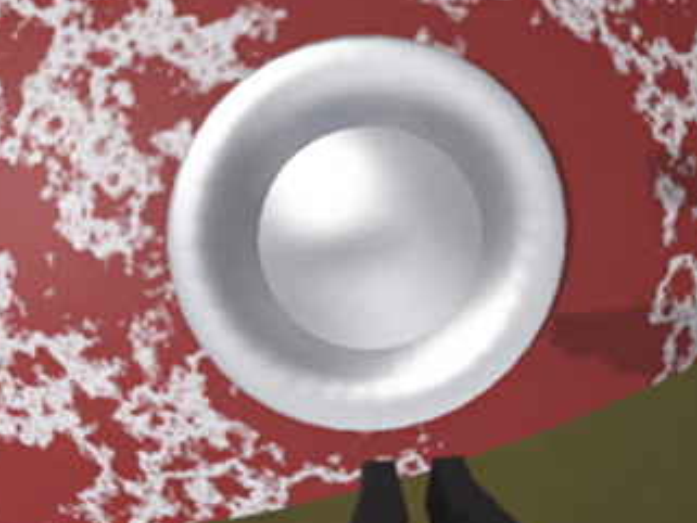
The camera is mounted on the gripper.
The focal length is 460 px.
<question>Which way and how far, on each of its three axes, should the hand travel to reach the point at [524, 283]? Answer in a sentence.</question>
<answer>To land the fingertips on the point at [524, 283], translate the gripper 9.5cm right, 2.0cm up and 13.8cm forward.</answer>
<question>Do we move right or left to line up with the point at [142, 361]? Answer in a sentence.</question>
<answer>Compared with the jaws, the point at [142, 361] is off to the left.</answer>
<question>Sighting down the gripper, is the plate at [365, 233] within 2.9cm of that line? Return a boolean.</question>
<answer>False</answer>
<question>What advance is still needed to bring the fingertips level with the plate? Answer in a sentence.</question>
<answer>Looking down the gripper's axis, the fingertips are behind the plate by 14.7cm.</answer>
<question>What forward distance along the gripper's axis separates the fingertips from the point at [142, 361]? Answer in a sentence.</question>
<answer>In the pointing direction, the distance still to close between the jaws and the point at [142, 361] is 14.9cm.</answer>
